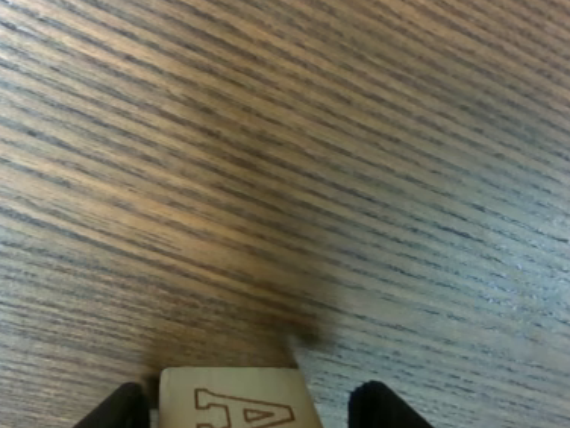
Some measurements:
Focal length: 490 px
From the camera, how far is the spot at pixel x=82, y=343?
about 0.095 m
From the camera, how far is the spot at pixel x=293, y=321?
about 0.102 m
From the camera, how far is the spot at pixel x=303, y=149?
about 0.092 m
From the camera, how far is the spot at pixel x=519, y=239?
about 0.108 m
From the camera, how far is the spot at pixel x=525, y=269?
about 0.111 m
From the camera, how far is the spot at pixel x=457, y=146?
about 0.099 m
